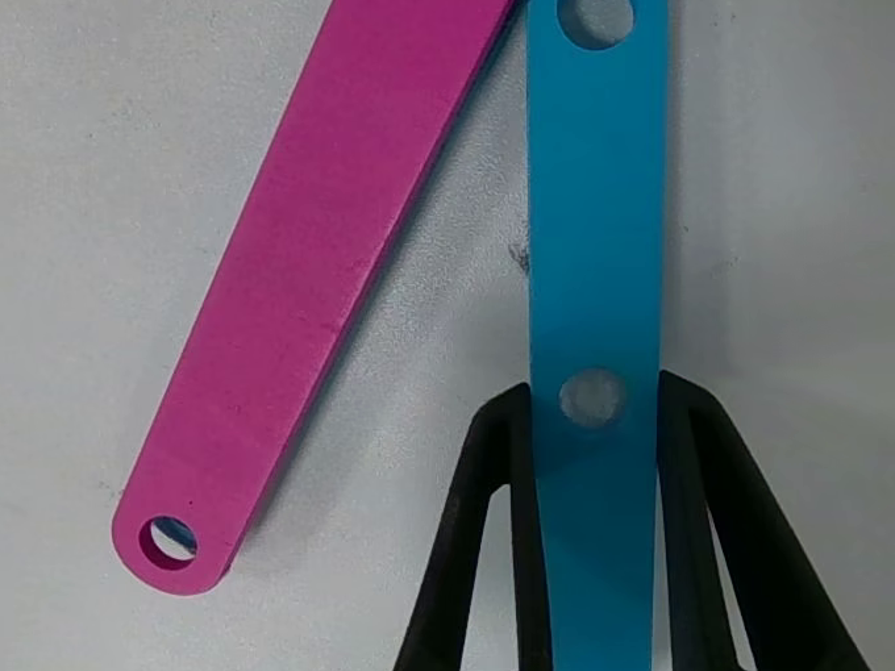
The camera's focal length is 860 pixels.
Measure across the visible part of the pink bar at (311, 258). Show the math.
Real size ≈ 2.0 cm
Endpoints: (239, 221), (367, 287)
Apparent size = sqrt((367 - 239)^2 + (287 - 221)^2) = 144 px
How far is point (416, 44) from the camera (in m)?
0.108
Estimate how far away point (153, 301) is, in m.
0.134
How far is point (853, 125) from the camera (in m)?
0.117
